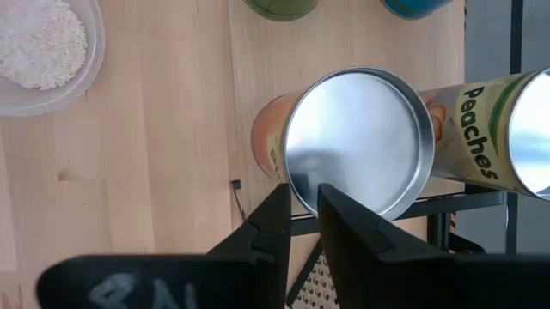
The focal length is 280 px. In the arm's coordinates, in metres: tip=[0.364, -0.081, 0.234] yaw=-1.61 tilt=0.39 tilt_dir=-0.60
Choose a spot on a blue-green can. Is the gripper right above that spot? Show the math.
Blue-green can: pixel (407, 12)
Where the gripper would land: (260, 175)
Gap right in the image ~ 0.111 m
Gap up in the image ~ 0.123 m
Image right, in the arm's axes = (cos(yaw), sin(yaw)) = (cos(-1.61), sin(-1.61)) = (-0.039, -0.999)
Image up, in the arm's axes = (-sin(yaw), cos(yaw)) = (0.999, -0.039)
Move = gap right * image right + gap up * image up = 0.111 * (-0.039, -0.999) + 0.123 * (0.999, -0.039) = (0.119, -0.116) m
Target = tip + move = (0.364, -0.081) + (0.119, -0.116) = (0.483, -0.197) m
Length of the move = sqrt(0.119**2 + (-0.116)**2) = 0.166 m
Lined up (within 0.02 m)? 0.166 >= 0.02, so no
